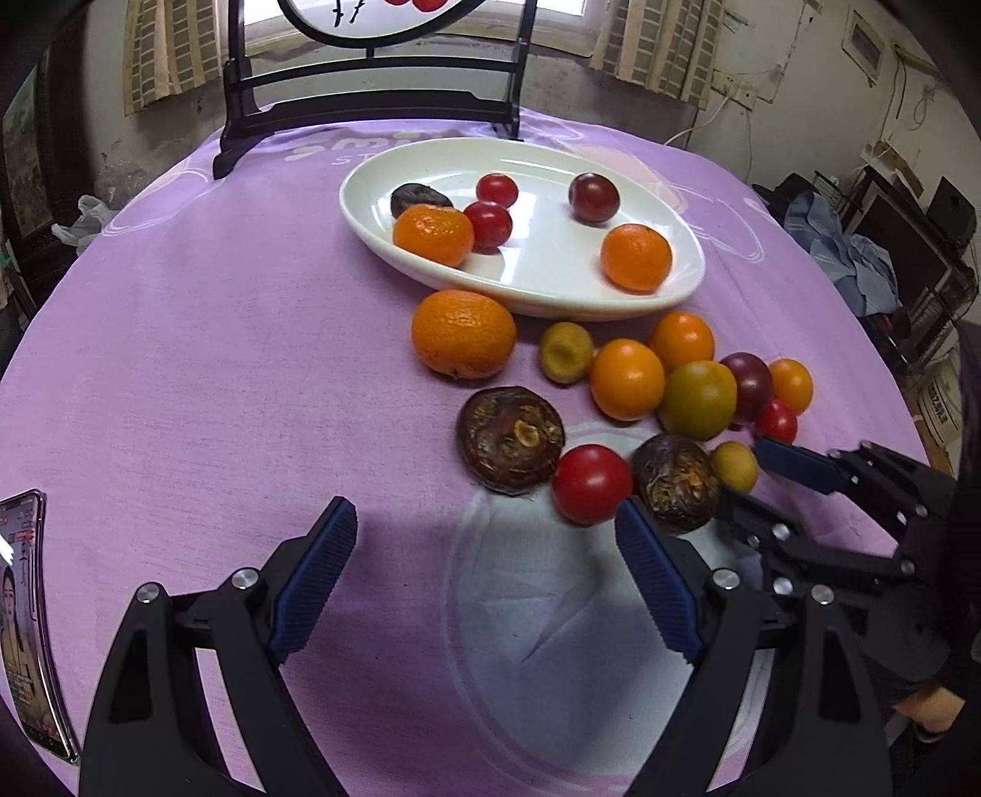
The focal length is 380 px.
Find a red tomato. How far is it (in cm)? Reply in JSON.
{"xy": [590, 482], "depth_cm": 12.8}
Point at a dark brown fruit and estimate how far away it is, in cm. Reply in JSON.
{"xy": [509, 433], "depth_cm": 13.5}
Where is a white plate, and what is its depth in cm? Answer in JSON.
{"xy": [546, 272], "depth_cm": 21.5}
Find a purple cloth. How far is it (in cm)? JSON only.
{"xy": [219, 372], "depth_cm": 15.4}
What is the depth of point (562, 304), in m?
0.156
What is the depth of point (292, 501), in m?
0.129
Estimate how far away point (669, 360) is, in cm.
17.2
